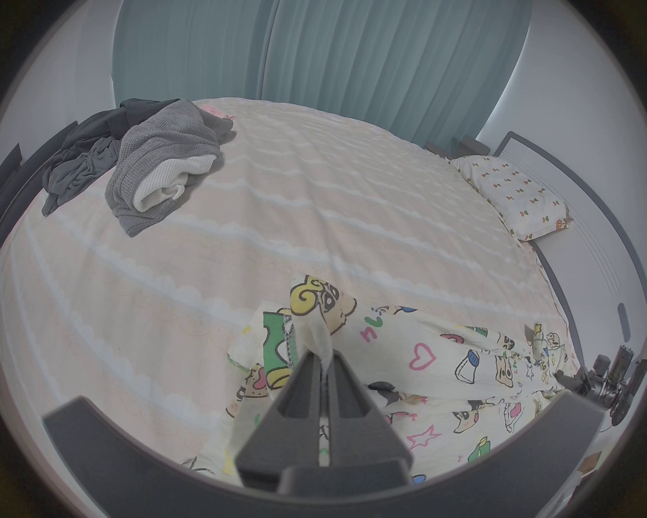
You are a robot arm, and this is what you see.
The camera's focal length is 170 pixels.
sensor-to-point 161,235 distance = 14.6 centimeters.
point 325,190 minus point 226,268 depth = 11.1 centimeters.
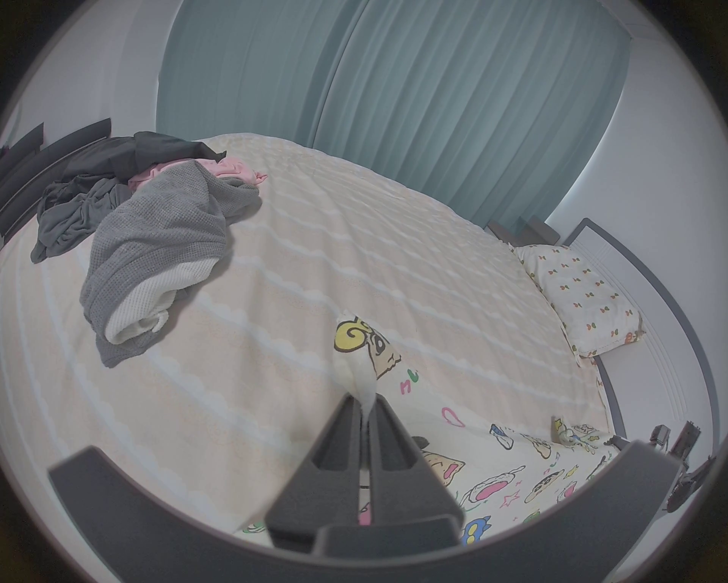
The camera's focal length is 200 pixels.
sensor-to-point 452,123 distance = 84.6 centimeters.
point 346,228 minus point 475,358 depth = 11.2 centimeters.
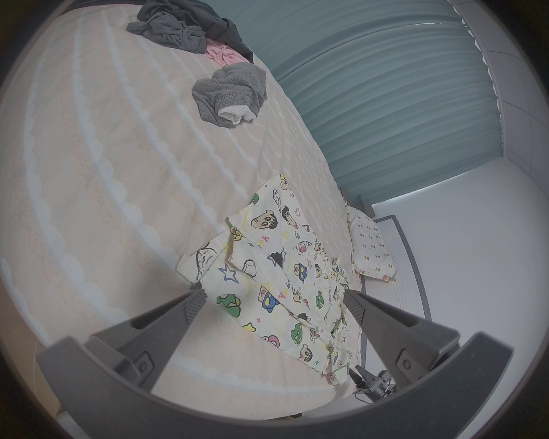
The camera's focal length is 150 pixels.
sensor-to-point 174,196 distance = 15.3 centimeters.
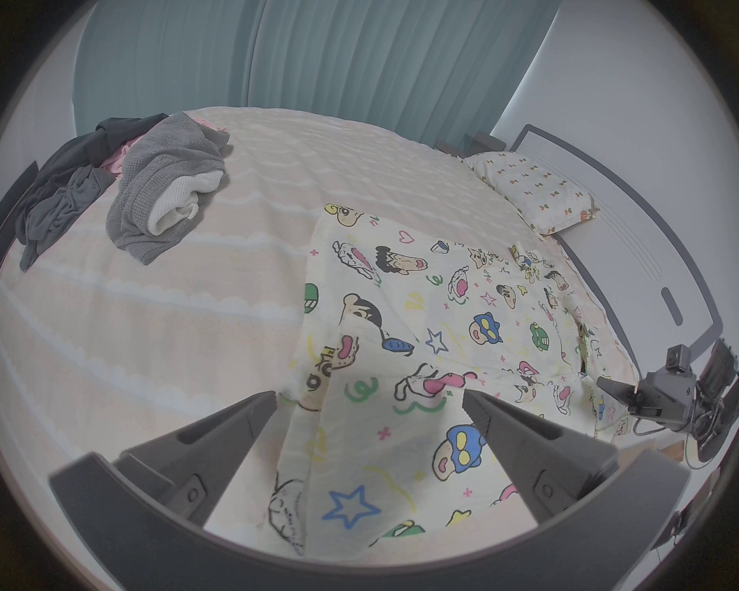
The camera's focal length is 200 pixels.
sensor-to-point 480,267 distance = 27.3 centimeters.
